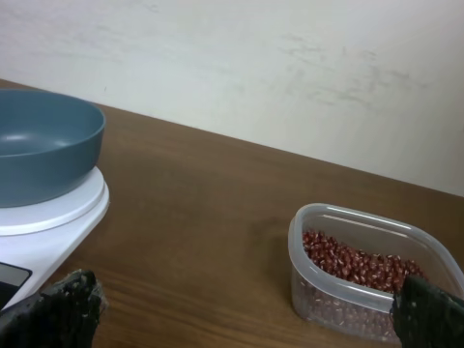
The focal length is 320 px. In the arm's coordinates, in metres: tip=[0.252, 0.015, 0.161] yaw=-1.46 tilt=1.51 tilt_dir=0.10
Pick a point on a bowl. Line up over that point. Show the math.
Bowl: at (23, 134)
Going straight down, the gripper lands: below the picture
Error right in the picture ≈ -0.256 m
Error up in the picture ≈ 0.277 m
Picture right, in the arm's axes = (cos(yaw), sin(yaw)) = (cos(-1.46), sin(-1.46)) = (0.111, -0.994)
Picture up, in the arm's axes = (-sin(yaw), cos(yaw)) = (0.994, 0.111)
Move = error right · picture right + error up · picture up = -0.256 · (0.111, -0.994) + 0.277 · (0.994, 0.111) = (0.247, 0.285) m
New position = tip + move = (0.252, 0.015) + (0.247, 0.285) = (0.499, 0.300) m
Distance to move = √(0.247² + 0.285²) = 0.377 m
Already lined up (within 0.02 m)? 0.377 ≥ 0.02, so no
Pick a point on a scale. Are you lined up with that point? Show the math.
Scale: at (10, 245)
Going straight down, the gripper lands: below the picture
Error right in the picture ≈ -0.184 m
Error up in the picture ≈ 0.137 m
Picture right, in the arm's axes = (cos(yaw), sin(yaw)) = (cos(-1.46), sin(-1.46)) = (0.111, -0.994)
Picture up, in the arm's axes = (-sin(yaw), cos(yaw)) = (0.994, 0.111)
Move = error right · picture right + error up · picture up = -0.184 · (0.111, -0.994) + 0.137 · (0.994, 0.111) = (0.116, 0.198) m
New position = tip + move = (0.252, 0.015) + (0.116, 0.198) = (0.368, 0.213) m
Distance to move = √(0.116² + 0.198²) = 0.229 m
Lined up (within 0.02 m)? 0.229 ≥ 0.02, so no
